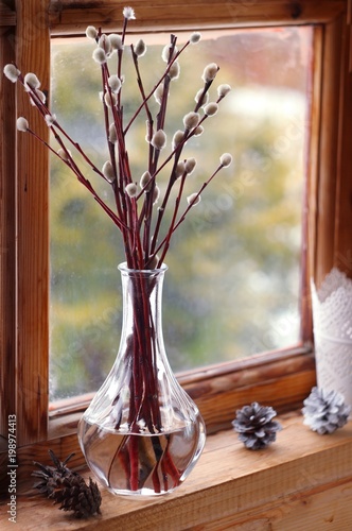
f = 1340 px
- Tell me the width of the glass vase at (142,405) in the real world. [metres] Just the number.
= 0.09
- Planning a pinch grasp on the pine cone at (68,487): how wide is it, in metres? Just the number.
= 0.03
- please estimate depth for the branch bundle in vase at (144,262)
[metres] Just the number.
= 1.21
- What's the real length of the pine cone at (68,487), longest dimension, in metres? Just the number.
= 0.08
